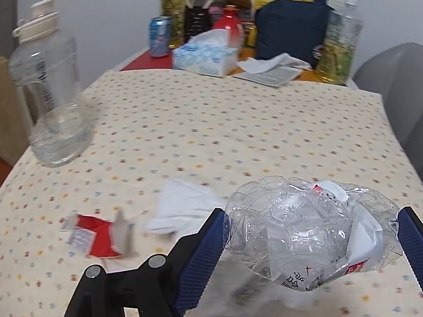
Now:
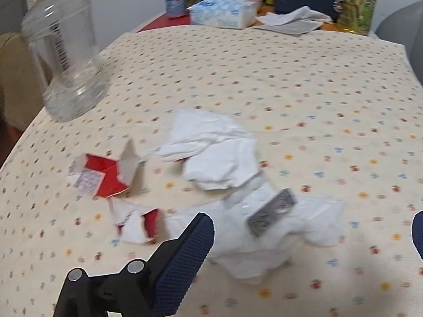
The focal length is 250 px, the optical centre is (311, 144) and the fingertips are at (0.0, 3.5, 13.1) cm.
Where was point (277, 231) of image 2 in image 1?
[259, 299]
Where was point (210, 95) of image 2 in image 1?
[192, 156]
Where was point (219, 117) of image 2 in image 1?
[201, 191]
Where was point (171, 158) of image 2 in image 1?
[159, 231]
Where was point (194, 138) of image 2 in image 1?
[180, 213]
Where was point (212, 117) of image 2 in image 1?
[196, 191]
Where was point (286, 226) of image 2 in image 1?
[267, 295]
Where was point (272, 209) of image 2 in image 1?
[255, 282]
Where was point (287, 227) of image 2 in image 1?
[268, 295]
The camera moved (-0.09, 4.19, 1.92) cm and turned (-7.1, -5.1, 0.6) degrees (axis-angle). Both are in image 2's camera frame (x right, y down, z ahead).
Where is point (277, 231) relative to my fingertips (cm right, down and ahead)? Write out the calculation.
Match in image 1: (259, 299)
Lens distortion: too large to triangulate
Depth ~ 16.6 cm
Right of the camera ~ -2.3 cm
Down from the camera ~ 6.1 cm
Offset = (right, down, depth) - fingertips = (-2.3, 6.1, 16.6) - (0.0, 3.5, 13.1) = (-2.3, 2.6, 3.5) cm
Is that point where the fingertips would close? no
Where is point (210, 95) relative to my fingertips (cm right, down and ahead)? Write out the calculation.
Match in image 1: (192, 156)
Lens distortion: too large to triangulate
Depth ~ 30.5 cm
Right of the camera ~ -13.3 cm
Down from the camera ~ -6.5 cm
Offset = (right, down, depth) - fingertips = (-13.3, -6.5, 30.5) - (0.0, 3.5, 13.1) = (-13.3, -10.0, 17.4) cm
Is that point where the fingertips would close? no
